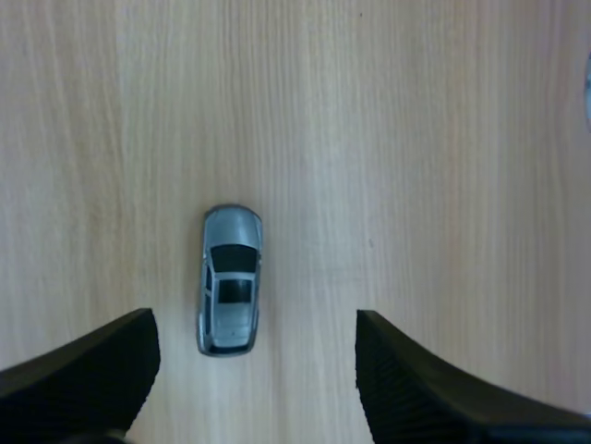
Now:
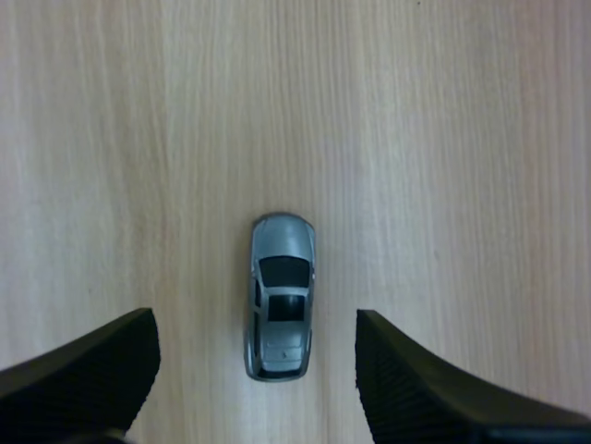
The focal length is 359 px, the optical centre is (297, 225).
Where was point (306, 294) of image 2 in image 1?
[253, 278]
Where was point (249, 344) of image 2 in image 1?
[201, 324]
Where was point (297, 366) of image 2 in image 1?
[245, 342]
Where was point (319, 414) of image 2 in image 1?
[264, 385]
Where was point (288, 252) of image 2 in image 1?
[238, 240]
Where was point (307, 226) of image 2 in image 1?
[254, 217]
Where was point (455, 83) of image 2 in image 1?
[391, 90]
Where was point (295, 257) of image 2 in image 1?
[244, 245]
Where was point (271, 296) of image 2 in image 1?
[221, 280]
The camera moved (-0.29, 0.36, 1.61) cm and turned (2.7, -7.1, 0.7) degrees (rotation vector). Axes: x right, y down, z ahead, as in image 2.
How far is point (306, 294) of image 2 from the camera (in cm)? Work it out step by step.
Same point in image 1: (253, 278)
Lens distortion: small
Corrected for the turn = (253, 278) rotated by (-2.7, 7.1, -0.7) degrees = (298, 295)
Shift in x = 298 - 306 = -8 px, too small to triangulate
Estimated depth ≈ 13.6 cm
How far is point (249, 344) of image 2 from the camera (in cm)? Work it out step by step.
Same point in image 1: (201, 324)
Lens distortion: small
Corrected for the turn = (201, 324) rotated by (-2.7, 7.1, -0.7) degrees = (248, 341)
Shift in y = 341 - 344 = -3 px, too small to triangulate
Estimated depth ≈ 13.6 cm
